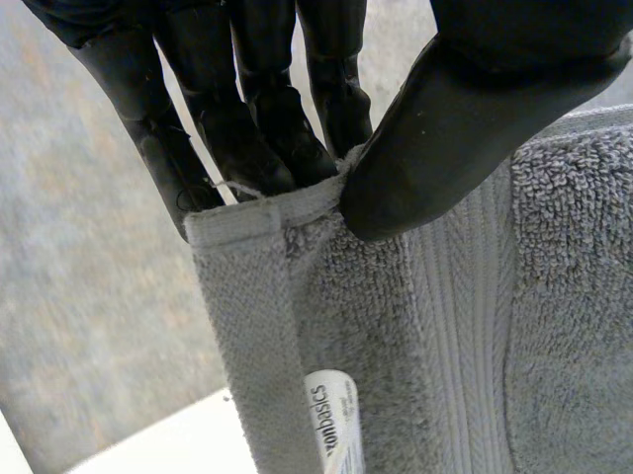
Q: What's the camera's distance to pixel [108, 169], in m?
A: 0.603 meters
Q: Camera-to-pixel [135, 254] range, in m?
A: 0.615 meters
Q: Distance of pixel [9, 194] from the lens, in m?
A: 0.561 meters
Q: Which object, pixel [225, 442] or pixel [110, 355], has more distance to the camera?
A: pixel [110, 355]
